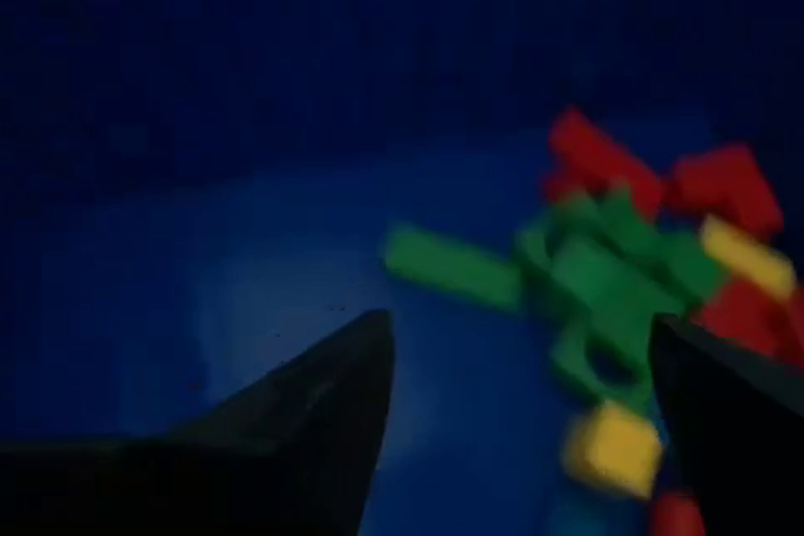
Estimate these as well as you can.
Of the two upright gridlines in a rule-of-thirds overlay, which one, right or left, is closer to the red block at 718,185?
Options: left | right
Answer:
right
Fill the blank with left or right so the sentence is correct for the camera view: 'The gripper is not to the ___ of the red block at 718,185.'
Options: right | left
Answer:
right
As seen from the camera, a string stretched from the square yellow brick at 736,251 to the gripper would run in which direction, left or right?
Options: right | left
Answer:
left
